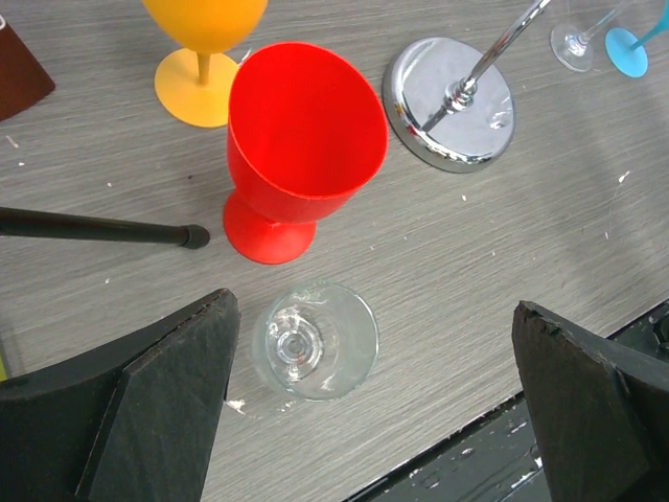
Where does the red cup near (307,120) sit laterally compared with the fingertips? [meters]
left: 0.05
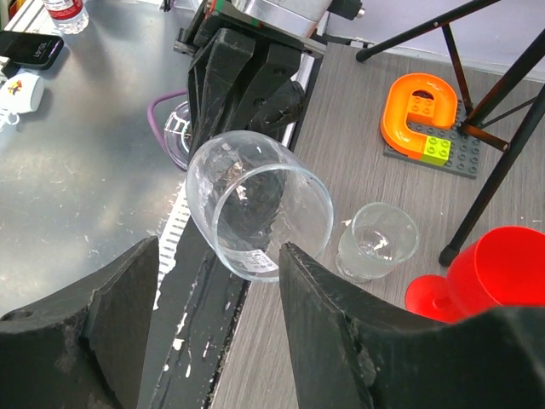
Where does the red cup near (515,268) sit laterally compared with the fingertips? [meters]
right: 0.29
